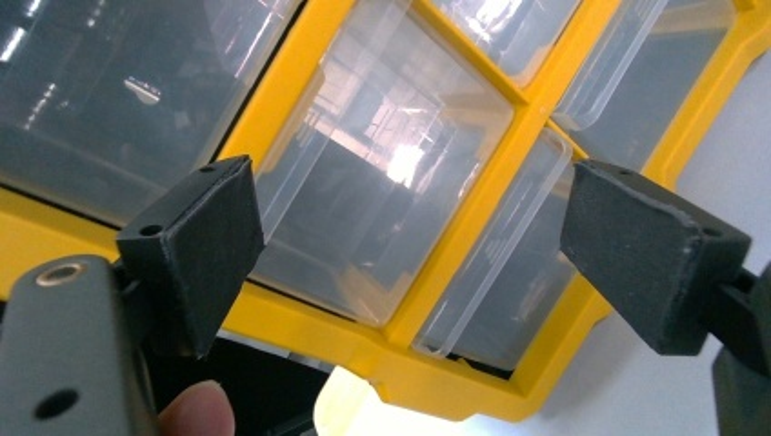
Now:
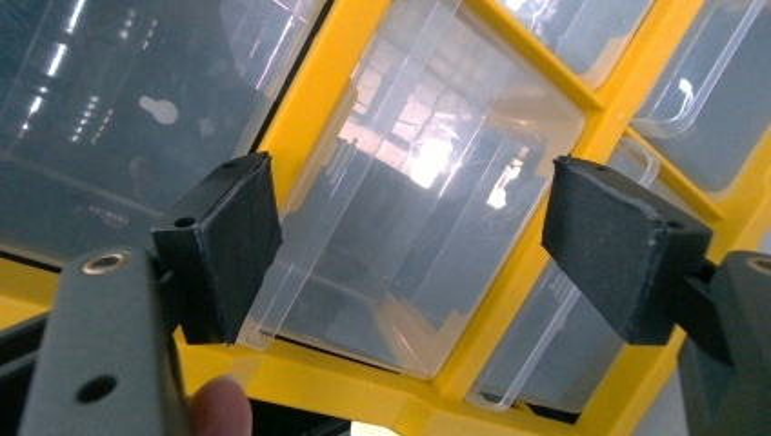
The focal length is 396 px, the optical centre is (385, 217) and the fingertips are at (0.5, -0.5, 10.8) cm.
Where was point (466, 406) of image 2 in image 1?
[411, 351]
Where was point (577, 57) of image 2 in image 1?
[509, 62]
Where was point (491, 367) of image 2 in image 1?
[433, 321]
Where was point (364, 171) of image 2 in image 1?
[325, 147]
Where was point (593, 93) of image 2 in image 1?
[521, 91]
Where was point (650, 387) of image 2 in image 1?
[569, 345]
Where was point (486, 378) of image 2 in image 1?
[428, 331]
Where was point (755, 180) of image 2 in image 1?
[655, 171]
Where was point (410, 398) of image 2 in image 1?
[362, 340]
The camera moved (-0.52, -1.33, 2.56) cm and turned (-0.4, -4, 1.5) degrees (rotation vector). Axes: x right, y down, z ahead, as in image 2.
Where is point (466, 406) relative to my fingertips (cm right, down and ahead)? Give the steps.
In image 1: (411, 351)
Lens distortion: small
With the camera's turn undone = (411, 351) rotated by (0.4, 4, -1.5) degrees = (442, 348)
Parallax in y = 348 - 406 = -58 px
Pixels from centre = 348 - 217 = 131 px
Depth = (focal length * move down - pixels from centre * move ahead) / parallax = (396 * (-1.33) - 131 * 2.56) / (-58) = (-526.68 - 335.36) / (-58) = -862.04 / (-58) = 14.9 cm
Right of the camera = (x - centre x) * depth / focal length = (466 - 385) * 14.9 / 396 = 3.0 cm
Down from the camera = (y - centre y) * depth / focal length = (406 - 217) * 14.9 / 396 = 7.1 cm
From the fingertips = (right, down, depth) - fingertips = (3.0, 7.1, 14.9) - (0.5, -0.5, 10.8) = (2.5, 7.6, 4.1) cm
Between the fingers? no
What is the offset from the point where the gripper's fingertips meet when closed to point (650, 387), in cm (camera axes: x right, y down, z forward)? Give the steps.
In image 1: (569, 345)
Lens distortion: small
With the camera's turn undone = (569, 345) rotated by (0.4, 4, -1.5) degrees = (607, 341)
Parallax in y = 341 - 387 = -46 px
Pixels from centre = 341 - 217 = 124 px
Depth = (focal length * move down - pixels from centre * move ahead) / parallax = (396 * (-1.33) - 124 * 2.56) / (-46) = (-526.68 - 317.44) / (-46) = -844.12 / (-46) = 18.4 cm
Right of the camera ~ 12.5 cm
Down from the camera ~ 8.0 cm
From the fingertips = (right, down, depth) - fingertips = (12.5, 8.0, 18.4) - (0.5, -0.5, 10.8) = (12.0, 8.5, 7.6) cm
Between the fingers? no
